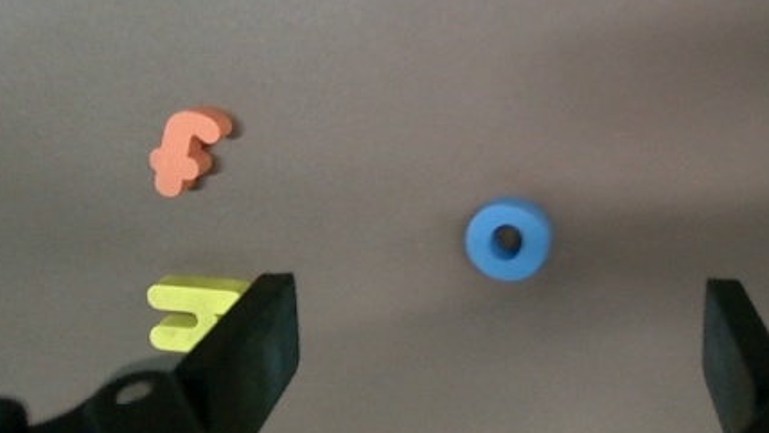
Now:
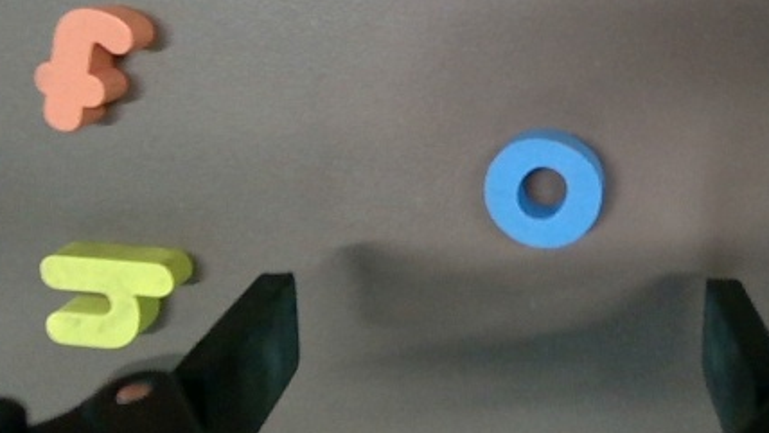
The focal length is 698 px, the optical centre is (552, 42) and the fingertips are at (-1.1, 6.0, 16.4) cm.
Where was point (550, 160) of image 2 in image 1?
[511, 220]
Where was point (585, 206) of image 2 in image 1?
[537, 250]
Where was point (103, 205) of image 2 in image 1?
[192, 249]
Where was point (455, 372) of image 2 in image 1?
[446, 389]
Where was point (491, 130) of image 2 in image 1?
[471, 196]
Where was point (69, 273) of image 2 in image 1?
[167, 298]
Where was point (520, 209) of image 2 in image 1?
[491, 254]
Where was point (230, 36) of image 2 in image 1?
[285, 127]
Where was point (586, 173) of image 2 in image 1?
[537, 227]
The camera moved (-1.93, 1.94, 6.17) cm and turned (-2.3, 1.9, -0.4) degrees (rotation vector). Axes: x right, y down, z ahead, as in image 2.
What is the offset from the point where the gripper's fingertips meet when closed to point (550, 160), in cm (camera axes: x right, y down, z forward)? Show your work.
Match in image 1: (511, 220)
Lens distortion: small
Corrected for the turn = (511, 220) rotated by (2.3, -1.9, 0.4) degrees = (487, 190)
Disparity in x = 487 - 550 = -63 px
Pixels from centre = 487 - 552 = -65 px
Depth = (focal length × move right - pixels from centre × move ahead) / disparity = (698 × (-1.93) - (-65) × 6.17) / (-63) = (-1347.14 - (-401.05)) / (-63) = -946.09 / (-63) = 15.0 cm
Right of the camera = (x - centre x) × depth / focal length = (550 - 552) × 15.0 / 698 = 0.0 cm
Down from the camera = (y - centre y) × depth / focal length = (160 - 42) × 15.0 / 698 = 2.5 cm
Offset = (right, down, depth) - fingertips = (0.0, 2.5, 15.0) - (-1.1, 6.0, 16.4) = (1.1, -3.5, -1.4) cm
Would closing now pinch that exact spot? no
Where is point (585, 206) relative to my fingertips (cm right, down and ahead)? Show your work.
Match in image 1: (537, 250)
Lens distortion: small
Corrected for the turn = (537, 250) rotated by (2.3, -1.9, 0.4) degrees = (513, 220)
Disparity in x = 513 - 585 = -72 px
Pixels from centre = 513 - 552 = -39 px
Depth = (focal length × move right - pixels from centre × move ahead) / disparity = (698 × (-1.93) - (-39) × 6.17) / (-72) = (-1347.14 - (-240.63)) / (-72) = -1106.51 / (-72) = 15.4 cm
Right of the camera = (x - centre x) × depth / focal length = (585 - 552) × 15.4 / 698 = 0.7 cm
Down from the camera = (y - centre y) × depth / focal length = (206 - 42) × 15.4 / 698 = 3.6 cm
Offset = (right, down, depth) - fingertips = (0.7, 3.6, 15.4) - (-1.1, 6.0, 16.4) = (1.8, -2.4, -1.0) cm
Would closing now pinch that exact spot? no
